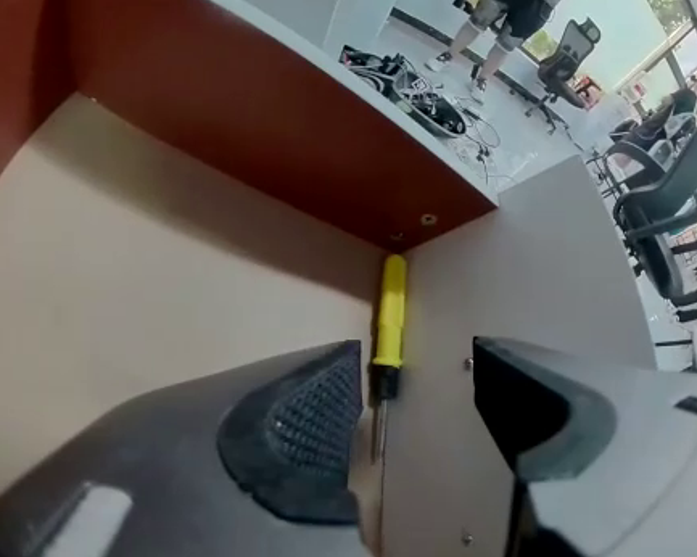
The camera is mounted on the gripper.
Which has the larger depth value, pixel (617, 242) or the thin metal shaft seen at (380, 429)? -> The farther one is the thin metal shaft seen at (380, 429).
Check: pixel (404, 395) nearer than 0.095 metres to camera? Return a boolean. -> False
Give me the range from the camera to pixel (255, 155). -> I'd say 12.6 centimetres.
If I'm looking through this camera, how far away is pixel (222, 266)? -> 13.7 centimetres, roughly.
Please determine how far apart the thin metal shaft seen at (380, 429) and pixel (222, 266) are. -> I get 13.6 centimetres.
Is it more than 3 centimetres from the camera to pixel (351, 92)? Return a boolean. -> True
